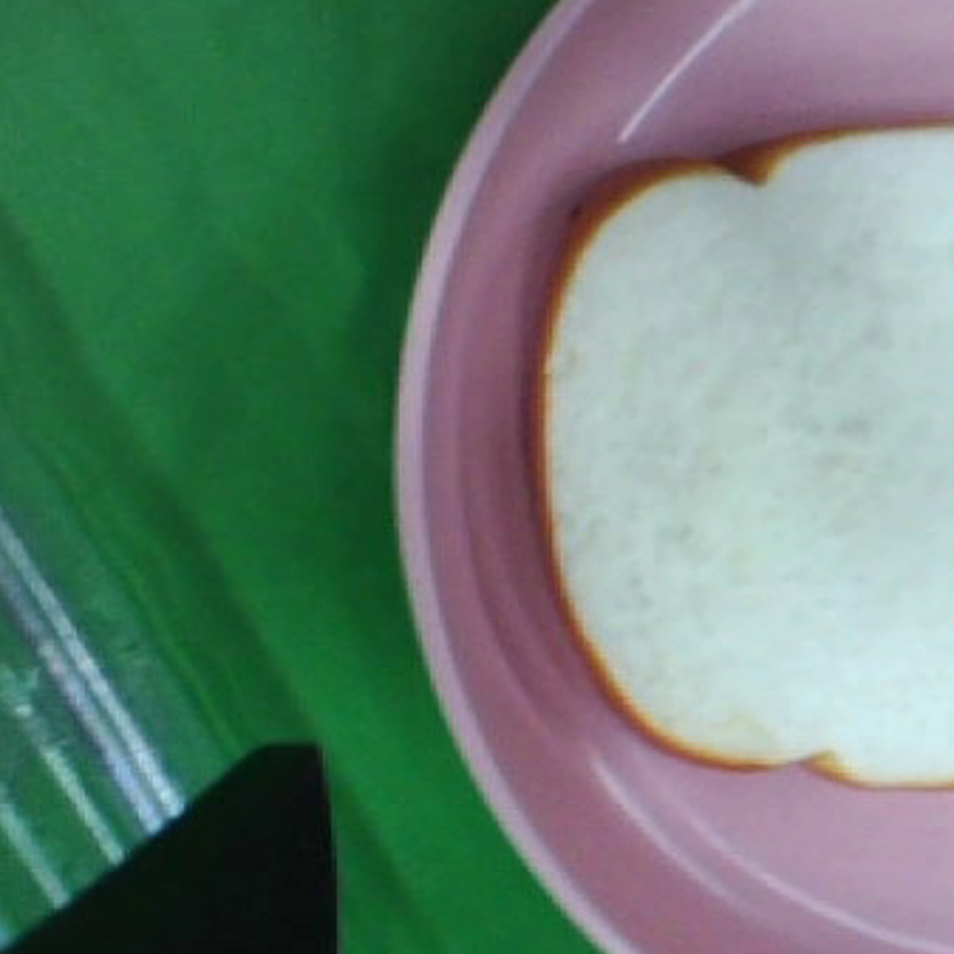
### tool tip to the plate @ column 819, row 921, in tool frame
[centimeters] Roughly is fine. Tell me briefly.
Move the gripper 3 centimeters to the right, 8 centimeters down and 8 centimeters forward.

